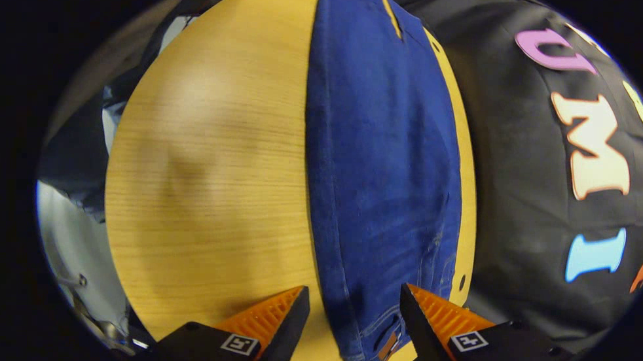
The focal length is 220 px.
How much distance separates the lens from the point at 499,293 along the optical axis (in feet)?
1.487

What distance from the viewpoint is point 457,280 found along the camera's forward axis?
0.439 meters

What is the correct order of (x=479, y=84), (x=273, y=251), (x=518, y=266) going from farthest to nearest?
(x=479, y=84) > (x=518, y=266) > (x=273, y=251)

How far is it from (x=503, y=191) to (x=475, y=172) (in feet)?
0.428

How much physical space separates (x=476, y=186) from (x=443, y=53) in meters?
0.640

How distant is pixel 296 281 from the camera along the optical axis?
121 mm

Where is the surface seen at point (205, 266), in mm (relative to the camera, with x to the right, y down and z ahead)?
(-63, 49, 90)

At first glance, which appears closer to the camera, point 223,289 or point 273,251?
point 223,289

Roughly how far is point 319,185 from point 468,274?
74.0 cm

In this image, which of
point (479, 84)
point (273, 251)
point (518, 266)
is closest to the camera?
point (273, 251)

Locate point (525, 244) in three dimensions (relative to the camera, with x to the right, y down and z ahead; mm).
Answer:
(643, 218, 397)

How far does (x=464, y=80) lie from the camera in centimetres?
59.6

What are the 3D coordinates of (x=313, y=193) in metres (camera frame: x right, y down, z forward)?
(-0.005, 0.010, 0.135)

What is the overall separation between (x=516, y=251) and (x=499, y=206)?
0.191 meters

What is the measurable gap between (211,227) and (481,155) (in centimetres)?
76.7

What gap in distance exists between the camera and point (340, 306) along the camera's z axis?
0.436 feet

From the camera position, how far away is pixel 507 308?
40.1cm

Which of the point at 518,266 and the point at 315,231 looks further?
the point at 518,266

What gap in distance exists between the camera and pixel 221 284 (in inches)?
3.66

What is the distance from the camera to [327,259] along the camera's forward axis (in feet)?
0.439

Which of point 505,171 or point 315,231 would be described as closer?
point 315,231

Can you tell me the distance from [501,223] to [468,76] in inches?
25.52

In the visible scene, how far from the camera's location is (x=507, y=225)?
1.529ft
